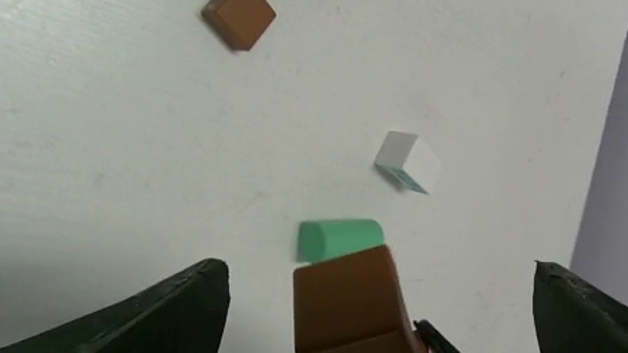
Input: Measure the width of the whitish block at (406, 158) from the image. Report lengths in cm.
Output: 3.5 cm
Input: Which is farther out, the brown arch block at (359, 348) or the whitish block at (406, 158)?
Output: the whitish block
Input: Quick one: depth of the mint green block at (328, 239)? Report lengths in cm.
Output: 39.0 cm
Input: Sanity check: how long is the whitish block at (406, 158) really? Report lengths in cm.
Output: 5.1 cm
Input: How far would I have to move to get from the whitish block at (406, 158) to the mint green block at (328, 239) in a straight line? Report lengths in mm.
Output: 86 mm
